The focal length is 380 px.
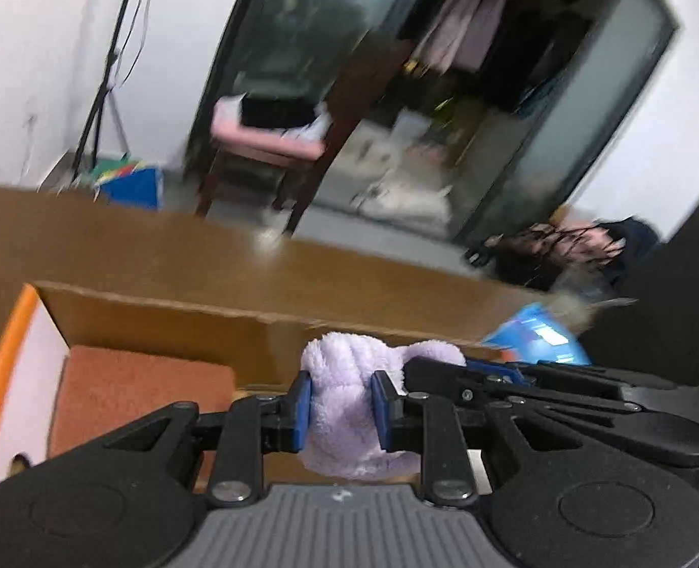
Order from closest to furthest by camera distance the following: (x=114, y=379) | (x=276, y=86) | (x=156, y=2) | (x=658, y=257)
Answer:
(x=114, y=379) → (x=658, y=257) → (x=156, y=2) → (x=276, y=86)

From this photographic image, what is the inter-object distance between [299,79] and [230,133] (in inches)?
25.27

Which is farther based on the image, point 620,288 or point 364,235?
point 364,235

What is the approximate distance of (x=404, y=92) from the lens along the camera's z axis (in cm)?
304.8

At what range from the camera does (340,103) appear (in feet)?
4.265

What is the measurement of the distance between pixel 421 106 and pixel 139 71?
265.3 cm

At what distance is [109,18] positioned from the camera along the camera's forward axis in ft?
3.138

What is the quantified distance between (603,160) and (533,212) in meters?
0.644

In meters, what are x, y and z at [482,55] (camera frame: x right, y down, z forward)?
(1.014, -1.738, 2.382)

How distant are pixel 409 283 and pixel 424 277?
0.034m

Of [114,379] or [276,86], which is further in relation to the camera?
[276,86]

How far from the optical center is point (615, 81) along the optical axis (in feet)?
5.551

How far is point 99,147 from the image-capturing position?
1248 millimetres

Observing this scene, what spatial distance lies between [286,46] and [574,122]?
1.721 metres

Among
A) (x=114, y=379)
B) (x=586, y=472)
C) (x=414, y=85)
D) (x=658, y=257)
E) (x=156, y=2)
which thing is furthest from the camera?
(x=414, y=85)

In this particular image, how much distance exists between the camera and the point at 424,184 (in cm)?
274.6

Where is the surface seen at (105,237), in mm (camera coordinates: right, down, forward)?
(-207, -40, 273)

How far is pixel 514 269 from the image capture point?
2.041 m

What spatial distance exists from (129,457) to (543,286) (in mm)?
2088

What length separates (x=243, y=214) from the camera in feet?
5.442

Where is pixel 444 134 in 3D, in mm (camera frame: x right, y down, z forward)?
(915, -1438, 3390)

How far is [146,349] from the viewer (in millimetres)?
192

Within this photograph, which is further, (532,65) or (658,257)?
(532,65)
